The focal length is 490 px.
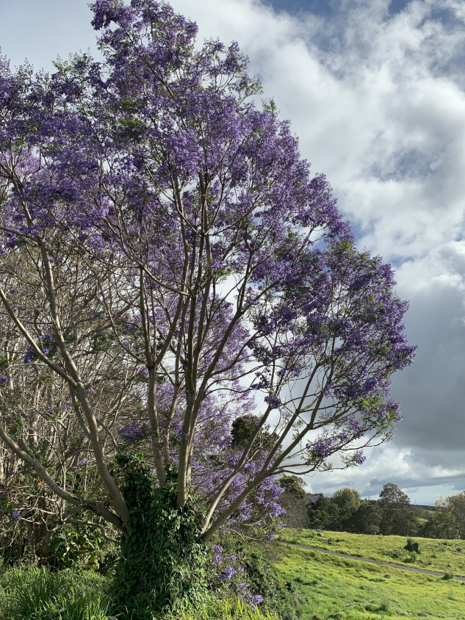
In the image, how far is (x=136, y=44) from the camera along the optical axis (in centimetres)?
776

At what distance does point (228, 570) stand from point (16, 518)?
183 inches

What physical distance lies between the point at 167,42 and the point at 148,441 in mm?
7465

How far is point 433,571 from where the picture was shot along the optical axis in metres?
45.6

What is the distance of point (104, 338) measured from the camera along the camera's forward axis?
8.89 meters

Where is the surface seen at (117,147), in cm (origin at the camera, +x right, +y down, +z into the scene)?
(-179, -253, 743)

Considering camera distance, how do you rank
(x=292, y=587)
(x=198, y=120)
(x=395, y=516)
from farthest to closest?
1. (x=395, y=516)
2. (x=292, y=587)
3. (x=198, y=120)

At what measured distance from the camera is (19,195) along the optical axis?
771cm

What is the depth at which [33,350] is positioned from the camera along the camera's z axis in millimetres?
8304

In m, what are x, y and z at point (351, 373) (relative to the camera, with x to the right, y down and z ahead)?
(2.14, 1.14, 8.83)

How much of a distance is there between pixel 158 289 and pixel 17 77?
415 cm

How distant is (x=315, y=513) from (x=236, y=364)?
172 ft

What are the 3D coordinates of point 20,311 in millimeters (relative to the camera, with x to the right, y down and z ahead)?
(-4791, 37, 10901)

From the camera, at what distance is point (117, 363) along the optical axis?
1192cm

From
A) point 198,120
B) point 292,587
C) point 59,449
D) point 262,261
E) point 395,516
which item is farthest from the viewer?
point 395,516

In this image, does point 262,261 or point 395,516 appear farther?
point 395,516

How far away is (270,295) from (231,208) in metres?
1.76

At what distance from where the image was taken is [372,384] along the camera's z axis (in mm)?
8384

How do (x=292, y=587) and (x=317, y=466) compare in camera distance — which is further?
(x=292, y=587)

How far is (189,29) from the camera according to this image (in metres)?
7.72

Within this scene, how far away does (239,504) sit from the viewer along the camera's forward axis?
8431mm

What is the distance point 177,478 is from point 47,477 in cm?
224
